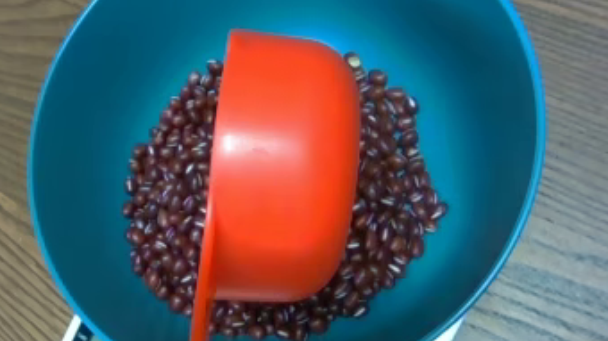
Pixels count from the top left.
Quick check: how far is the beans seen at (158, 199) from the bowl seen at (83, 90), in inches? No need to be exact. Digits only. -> 2
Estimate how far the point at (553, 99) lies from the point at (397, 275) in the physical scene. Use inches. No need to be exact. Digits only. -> 5
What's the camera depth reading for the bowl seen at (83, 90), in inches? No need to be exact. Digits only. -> 9
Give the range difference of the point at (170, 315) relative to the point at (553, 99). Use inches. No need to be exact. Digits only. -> -3
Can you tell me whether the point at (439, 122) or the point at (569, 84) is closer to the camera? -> point at (439, 122)
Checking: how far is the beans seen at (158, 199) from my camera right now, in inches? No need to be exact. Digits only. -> 9
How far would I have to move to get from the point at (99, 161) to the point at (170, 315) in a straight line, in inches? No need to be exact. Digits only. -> 3
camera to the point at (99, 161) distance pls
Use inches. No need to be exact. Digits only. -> 9
